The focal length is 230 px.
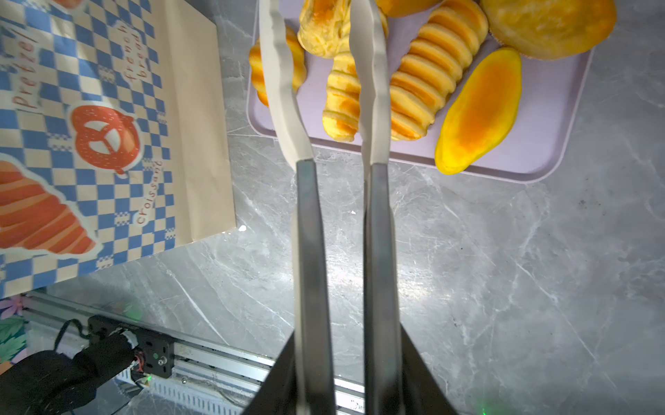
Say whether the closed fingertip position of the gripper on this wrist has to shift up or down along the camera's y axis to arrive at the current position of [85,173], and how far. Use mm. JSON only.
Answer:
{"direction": "up", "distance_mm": 70}

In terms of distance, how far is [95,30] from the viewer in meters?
0.183

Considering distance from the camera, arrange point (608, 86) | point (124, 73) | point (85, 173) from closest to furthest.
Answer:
point (85, 173)
point (124, 73)
point (608, 86)

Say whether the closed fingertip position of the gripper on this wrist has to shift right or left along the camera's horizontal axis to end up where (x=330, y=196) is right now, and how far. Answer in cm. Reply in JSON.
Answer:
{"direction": "left", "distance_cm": 2.3}

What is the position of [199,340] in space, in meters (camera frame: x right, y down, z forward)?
(-0.258, 0.228, 0.402)

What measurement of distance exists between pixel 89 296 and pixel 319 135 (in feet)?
1.840

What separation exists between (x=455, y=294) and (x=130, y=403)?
63.3 cm

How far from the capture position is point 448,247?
0.290 m

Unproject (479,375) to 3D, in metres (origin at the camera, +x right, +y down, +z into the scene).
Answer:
(0.166, 0.209, 0.295)

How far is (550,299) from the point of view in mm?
268

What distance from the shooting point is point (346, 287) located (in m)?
0.327

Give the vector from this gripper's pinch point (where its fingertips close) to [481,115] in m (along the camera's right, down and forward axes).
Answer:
(0.133, -0.129, 0.137)

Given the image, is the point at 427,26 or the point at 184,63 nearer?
the point at 427,26

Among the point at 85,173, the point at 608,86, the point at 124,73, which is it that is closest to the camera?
the point at 85,173

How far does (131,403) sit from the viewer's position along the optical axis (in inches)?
17.69

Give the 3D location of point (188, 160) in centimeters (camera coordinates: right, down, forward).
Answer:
(-18.8, -4.4, 27.3)

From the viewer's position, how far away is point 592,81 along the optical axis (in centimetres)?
24.1

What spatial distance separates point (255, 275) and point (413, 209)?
256 millimetres

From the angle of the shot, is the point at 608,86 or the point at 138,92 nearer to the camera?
the point at 138,92

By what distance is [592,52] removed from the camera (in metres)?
0.234

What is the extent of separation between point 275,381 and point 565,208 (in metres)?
0.326

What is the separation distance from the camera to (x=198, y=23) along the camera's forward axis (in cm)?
29.7

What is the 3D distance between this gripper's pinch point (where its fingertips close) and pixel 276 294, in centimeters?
29.5

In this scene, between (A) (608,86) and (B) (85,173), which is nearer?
(B) (85,173)

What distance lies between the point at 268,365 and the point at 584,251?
45.0 cm

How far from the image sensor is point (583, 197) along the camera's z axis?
0.251 meters

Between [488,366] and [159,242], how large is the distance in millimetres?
407
